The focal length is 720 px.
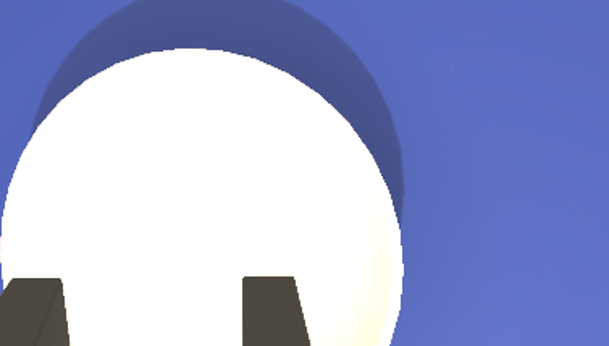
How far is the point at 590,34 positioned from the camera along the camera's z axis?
0.216 metres

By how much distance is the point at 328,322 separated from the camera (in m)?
0.223

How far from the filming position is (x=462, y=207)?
0.225 metres

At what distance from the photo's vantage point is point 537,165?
0.725ft

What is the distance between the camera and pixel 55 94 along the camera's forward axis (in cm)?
24.5

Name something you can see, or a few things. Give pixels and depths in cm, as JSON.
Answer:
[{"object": "bowl", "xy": [183, 233], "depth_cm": 23.6}]

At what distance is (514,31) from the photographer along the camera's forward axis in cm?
22.0

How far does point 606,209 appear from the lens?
219 mm

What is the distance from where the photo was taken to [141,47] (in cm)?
23.9
